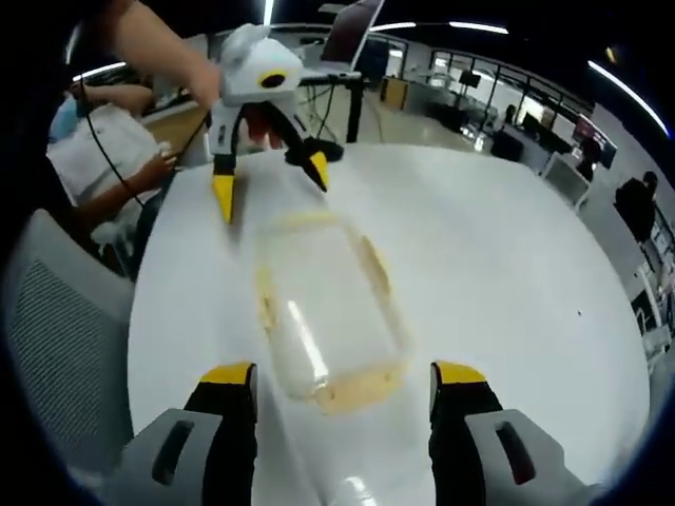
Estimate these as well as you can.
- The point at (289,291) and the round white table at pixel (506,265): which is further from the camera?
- the round white table at pixel (506,265)
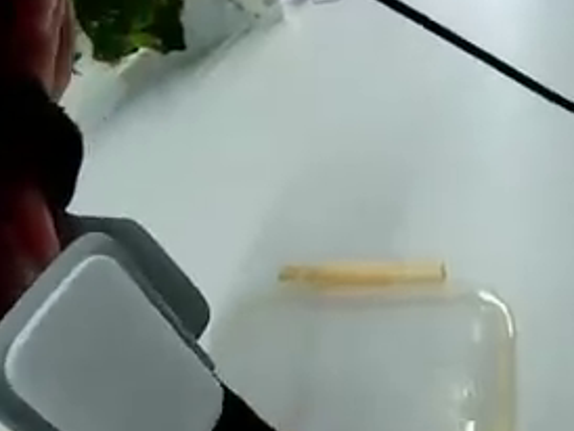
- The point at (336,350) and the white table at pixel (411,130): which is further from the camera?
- the white table at pixel (411,130)
